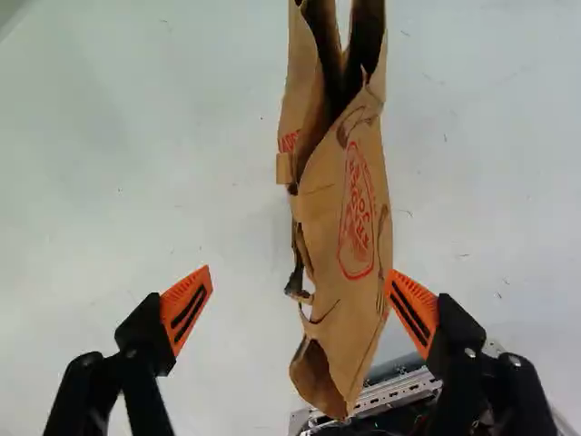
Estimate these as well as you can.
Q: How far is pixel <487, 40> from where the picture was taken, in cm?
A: 37.2 cm
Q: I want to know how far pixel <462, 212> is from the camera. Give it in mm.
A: 465 mm
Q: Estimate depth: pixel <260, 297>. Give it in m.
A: 0.566 m
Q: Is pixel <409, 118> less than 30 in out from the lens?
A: Yes
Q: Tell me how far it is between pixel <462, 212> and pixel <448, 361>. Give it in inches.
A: 18.3 in
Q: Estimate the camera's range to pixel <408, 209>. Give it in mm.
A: 471 mm
